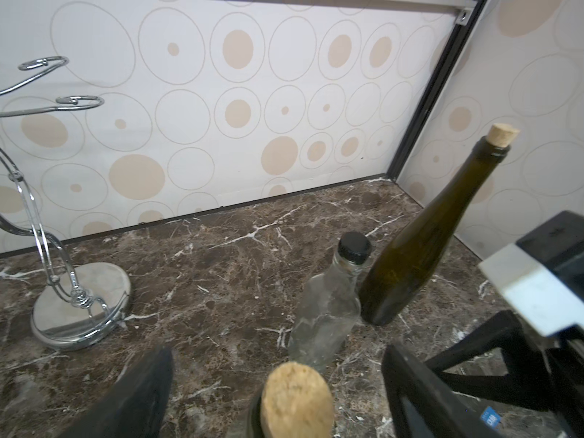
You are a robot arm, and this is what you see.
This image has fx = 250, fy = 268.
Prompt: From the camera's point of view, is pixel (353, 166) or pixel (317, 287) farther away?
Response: pixel (353, 166)

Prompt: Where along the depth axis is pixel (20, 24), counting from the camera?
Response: 30.4 centimetres

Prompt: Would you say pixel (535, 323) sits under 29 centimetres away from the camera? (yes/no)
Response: yes

